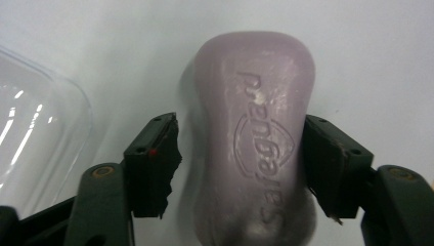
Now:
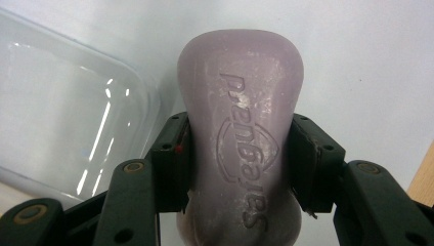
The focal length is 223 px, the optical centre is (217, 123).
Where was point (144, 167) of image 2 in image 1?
on the gripper
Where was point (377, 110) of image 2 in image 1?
hidden
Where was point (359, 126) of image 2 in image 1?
hidden
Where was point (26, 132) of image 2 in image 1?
out of view
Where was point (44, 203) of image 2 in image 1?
on the gripper
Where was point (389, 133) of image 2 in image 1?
hidden
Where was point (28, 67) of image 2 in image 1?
out of view
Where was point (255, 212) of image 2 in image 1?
moved
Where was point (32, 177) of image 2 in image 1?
out of view
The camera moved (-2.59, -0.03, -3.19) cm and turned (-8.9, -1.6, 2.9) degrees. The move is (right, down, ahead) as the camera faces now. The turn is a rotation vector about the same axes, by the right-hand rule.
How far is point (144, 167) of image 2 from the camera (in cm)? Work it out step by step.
In image 1: it moves with the camera, so can't triangulate
Estimated depth: about 6.8 cm
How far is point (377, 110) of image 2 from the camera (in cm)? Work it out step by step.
In image 1: hidden, so can't triangulate
Estimated depth: about 13.8 cm
